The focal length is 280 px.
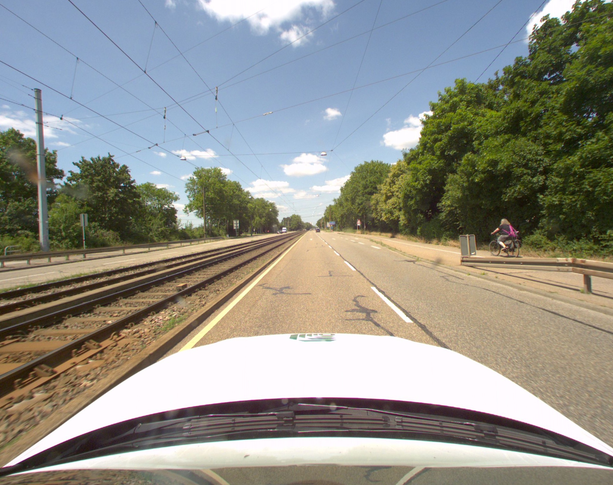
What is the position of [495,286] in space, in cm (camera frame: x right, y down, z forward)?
(502, 114, 743)

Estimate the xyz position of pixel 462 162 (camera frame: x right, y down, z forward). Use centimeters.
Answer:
(839, -422, 1470)

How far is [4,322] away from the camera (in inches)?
189

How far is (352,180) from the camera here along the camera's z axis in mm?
71121

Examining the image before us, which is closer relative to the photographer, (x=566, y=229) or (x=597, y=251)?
(x=597, y=251)

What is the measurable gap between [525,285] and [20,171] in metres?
33.8

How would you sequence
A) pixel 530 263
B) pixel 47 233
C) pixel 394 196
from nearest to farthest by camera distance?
pixel 530 263 → pixel 47 233 → pixel 394 196

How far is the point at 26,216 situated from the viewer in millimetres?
23319

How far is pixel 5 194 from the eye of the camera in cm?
2355

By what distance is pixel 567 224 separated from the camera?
35.2 feet

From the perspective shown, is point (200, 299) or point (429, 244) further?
point (429, 244)

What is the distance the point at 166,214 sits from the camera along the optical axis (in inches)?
1798

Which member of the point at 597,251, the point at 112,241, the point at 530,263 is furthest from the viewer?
the point at 112,241

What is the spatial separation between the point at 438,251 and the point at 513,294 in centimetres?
1021

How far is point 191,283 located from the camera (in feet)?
28.7

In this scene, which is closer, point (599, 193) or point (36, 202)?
point (599, 193)

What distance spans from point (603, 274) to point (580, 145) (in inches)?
343

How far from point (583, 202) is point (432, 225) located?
12.8 metres

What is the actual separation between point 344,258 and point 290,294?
349 inches

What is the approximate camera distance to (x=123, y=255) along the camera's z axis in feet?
80.5

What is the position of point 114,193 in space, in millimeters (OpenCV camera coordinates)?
(-20696, -5268, 30124)

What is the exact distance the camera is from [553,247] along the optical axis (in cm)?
1139

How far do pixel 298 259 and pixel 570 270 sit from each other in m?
11.0
